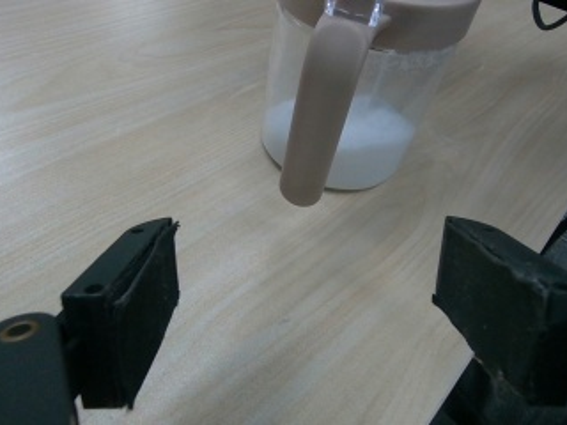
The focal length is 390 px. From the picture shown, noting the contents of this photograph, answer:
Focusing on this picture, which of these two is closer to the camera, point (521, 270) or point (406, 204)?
point (521, 270)

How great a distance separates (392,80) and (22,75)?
0.218 metres

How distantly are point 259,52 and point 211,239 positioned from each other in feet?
0.574

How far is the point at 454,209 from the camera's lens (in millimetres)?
203

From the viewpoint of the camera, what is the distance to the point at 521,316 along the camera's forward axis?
0.222 ft

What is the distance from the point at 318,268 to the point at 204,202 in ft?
0.203

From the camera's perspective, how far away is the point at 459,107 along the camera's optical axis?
0.884 feet

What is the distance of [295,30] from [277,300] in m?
0.108

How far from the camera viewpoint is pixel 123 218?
0.559ft

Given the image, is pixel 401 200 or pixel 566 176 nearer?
pixel 401 200

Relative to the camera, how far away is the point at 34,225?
0.162 m

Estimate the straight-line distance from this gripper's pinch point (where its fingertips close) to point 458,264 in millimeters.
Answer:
42

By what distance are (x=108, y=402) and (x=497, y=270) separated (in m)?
0.076

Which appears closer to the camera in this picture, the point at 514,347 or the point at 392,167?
the point at 514,347

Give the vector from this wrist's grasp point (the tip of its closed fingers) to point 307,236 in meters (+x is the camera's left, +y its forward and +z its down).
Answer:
(-0.003, 0.064, 0.003)

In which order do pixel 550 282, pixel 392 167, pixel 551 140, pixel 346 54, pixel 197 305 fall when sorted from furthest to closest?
pixel 551 140
pixel 392 167
pixel 197 305
pixel 346 54
pixel 550 282

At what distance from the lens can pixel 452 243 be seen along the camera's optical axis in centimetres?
8.8

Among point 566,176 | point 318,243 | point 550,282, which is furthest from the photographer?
point 566,176

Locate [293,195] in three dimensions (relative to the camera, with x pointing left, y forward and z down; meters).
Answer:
(-0.004, 0.156, -0.007)

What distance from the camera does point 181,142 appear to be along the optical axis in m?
0.209

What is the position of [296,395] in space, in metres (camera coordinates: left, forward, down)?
(-0.005, 0.132, 0.063)

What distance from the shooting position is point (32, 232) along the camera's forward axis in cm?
15.9

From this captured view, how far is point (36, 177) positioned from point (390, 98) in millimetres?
165

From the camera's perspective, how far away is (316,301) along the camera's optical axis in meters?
0.156

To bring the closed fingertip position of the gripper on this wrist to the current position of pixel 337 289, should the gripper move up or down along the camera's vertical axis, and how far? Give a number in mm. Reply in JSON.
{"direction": "down", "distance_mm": 25}

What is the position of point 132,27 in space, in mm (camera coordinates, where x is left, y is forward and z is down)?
(113, 284, -138)

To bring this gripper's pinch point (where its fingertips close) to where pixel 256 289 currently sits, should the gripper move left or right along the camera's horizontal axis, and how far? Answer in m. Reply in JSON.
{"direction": "left", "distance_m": 0.019}
